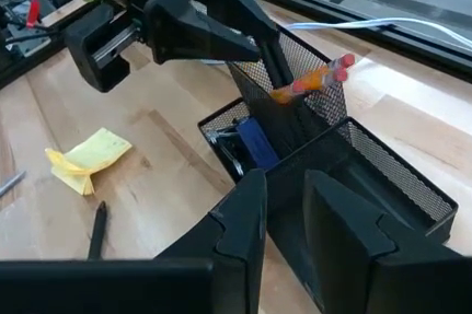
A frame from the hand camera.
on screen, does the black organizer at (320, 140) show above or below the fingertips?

Above

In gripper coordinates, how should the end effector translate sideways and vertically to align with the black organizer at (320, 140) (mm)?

38 mm right, 51 mm down

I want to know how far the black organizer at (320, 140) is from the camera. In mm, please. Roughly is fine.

Around 274 mm

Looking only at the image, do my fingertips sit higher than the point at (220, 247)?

Yes

